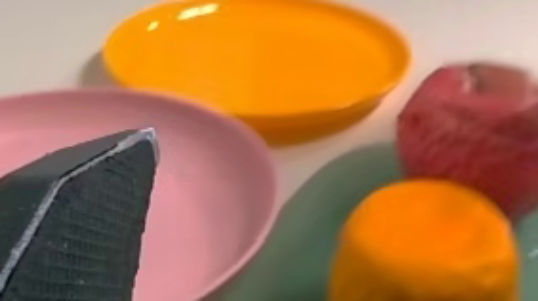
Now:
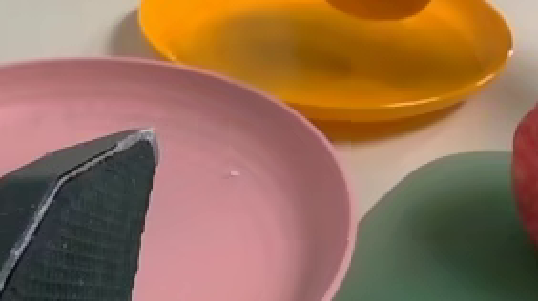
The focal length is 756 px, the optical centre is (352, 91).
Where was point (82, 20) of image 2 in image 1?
[55, 62]
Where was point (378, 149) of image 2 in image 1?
[302, 146]
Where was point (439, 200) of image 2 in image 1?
[349, 180]
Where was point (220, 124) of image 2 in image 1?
[174, 134]
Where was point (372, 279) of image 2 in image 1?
[295, 236]
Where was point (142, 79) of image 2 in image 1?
[110, 103]
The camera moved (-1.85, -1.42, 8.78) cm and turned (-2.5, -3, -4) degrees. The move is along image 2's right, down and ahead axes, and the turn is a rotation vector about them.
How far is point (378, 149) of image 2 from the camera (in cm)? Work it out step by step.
Match in image 1: (302, 146)
Lens distortion: small
With the camera's turn undone = (302, 146) rotated by (2.5, 3, 4) degrees = (339, 111)
Parallax in x = 339 - 378 = -39 px
Pixels from centre = 339 - 352 = -13 px
Depth = (focal length * move right - pixels from centre * move ahead) / parallax = (756 * (-1.85) - (-13) * 8.78) / (-39) = (-1398.6 - (-114.14)) / (-39) = -1284.46 / (-39) = 32.9 cm
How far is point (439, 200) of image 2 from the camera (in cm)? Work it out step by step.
Match in image 1: (349, 180)
Lens distortion: small
With the camera's turn undone = (349, 180) rotated by (2.5, 3, 4) degrees = (383, 148)
Parallax in x = 383 - 439 = -56 px
Pixels from centre = 383 - 352 = 31 px
Depth = (focal length * move right - pixels from centre * move ahead) / parallax = (756 * (-1.85) - 31 * 8.78) / (-56) = (-1398.6 - 272.18) / (-56) = -1670.78 / (-56) = 29.8 cm
